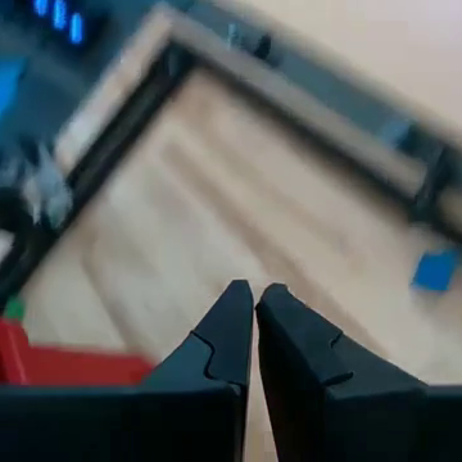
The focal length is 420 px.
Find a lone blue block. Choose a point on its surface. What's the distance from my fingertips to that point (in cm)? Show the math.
Where the fingertips would meet: pixel (260, 298), depth ~ 10.9 cm
Lone blue block: pixel (438, 271), depth ~ 34.6 cm
Ahead = object depth - fingertip depth = 34.6 - 10.9 = 23.7 cm
Right of the fingertips ~ 17.2 cm
Down from the fingertips ~ 1.8 cm
Total distance = sqrt(ahead**2 + right**2 + down**2) = sqrt(23.7**2 + 17.2**2 + 1.8**2) = 29.3 cm
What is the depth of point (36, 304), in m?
0.666
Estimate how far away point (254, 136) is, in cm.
52.1
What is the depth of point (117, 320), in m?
0.557
